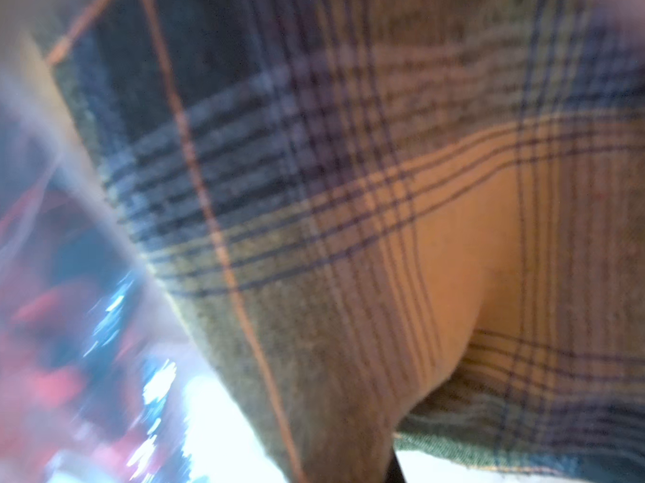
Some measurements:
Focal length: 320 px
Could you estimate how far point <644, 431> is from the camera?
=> Maybe 8.1 centimeters.
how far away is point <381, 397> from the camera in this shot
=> About 6.8 centimeters.
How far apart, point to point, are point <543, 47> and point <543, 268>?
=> My estimate is 4.8 centimeters.
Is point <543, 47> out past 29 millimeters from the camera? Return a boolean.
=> true
